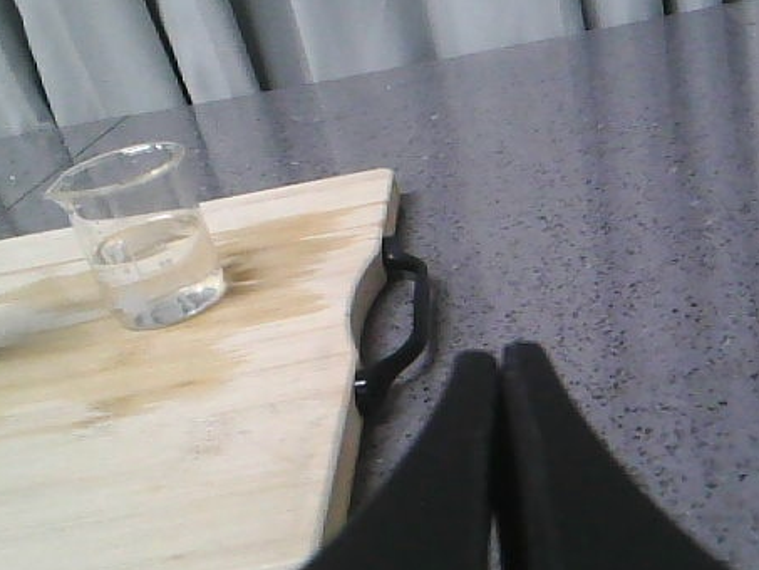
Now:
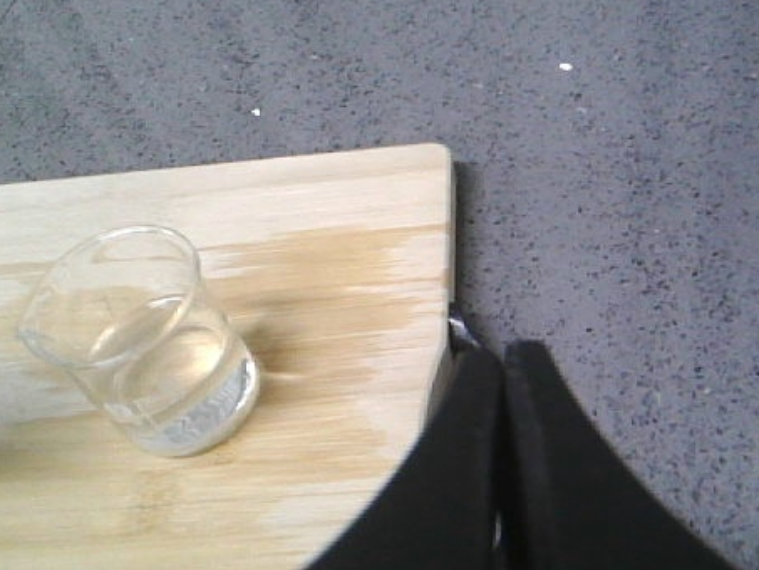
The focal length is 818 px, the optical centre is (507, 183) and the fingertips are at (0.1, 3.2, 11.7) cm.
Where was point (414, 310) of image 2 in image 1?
[354, 239]
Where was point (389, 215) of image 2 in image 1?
[341, 203]
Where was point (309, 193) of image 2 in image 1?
[280, 202]
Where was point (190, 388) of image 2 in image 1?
[171, 267]
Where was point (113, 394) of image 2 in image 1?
[111, 257]
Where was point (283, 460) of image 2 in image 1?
[238, 317]
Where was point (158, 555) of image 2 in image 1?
[125, 375]
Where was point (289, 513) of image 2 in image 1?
[237, 340]
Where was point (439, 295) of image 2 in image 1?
[375, 230]
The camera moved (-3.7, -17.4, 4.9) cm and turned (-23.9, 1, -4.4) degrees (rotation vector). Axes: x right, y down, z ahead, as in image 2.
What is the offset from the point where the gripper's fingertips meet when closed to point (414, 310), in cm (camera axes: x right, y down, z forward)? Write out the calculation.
Match in image 1: (354, 239)
Lens distortion: small
Without the rotation = (354, 239) rotated by (23.9, -1, 4.4) degrees = (338, -128)
Shift in y = -128 - 310 = -438 px
Pixels from centre = -128 - 183 = -311 px
Depth = (focal length * move down - pixels from centre * move ahead) / shift = (818 * (-17.4) - (-311) * 4.9) / (-438) = (-14233.2 - (-1523.9)) / (-438) = -12709.3 / (-438) = 29.0 cm
Right of the camera = (x - centre x) * depth / focal length = (414 - 507) * 29.0 / 818 = -3.3 cm
Down from the camera = (y - centre y) * depth / focal length = (310 - 183) * 29.0 / 818 = 4.5 cm
Offset = (right, down, depth) - fingertips = (-3.3, 4.5, 29.0) - (0.1, 3.2, 11.7) = (-3.4, 1.3, 17.3) cm
Is that point where the fingertips would close? no
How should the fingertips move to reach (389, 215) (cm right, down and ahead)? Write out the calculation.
Match in image 1: (341, 203)
Lens distortion: small
Without the rotation = (341, 203) rotated by (23.9, -1, 4.4) degrees = (324, -171)
Shift in y = -171 - 215 = -386 px
Pixels from centre = -171 - 183 = -354 px
Depth = (focal length * move down - pixels from centre * move ahead) / shift = (818 * (-17.4) - (-354) * 4.9) / (-386) = (-14233.2 - (-1734.6)) / (-386) = -12498.6 / (-386) = 32.4 cm
Right of the camera = (x - centre x) * depth / focal length = (389 - 507) * 32.4 / 818 = -4.7 cm
Down from the camera = (y - centre y) * depth / focal length = (215 - 183) * 32.4 / 818 = 1.3 cm
Offset = (right, down, depth) - fingertips = (-4.7, 1.3, 32.4) - (0.1, 3.2, 11.7) = (-4.8, -1.9, 20.7) cm
Is that point where the fingertips would close? no
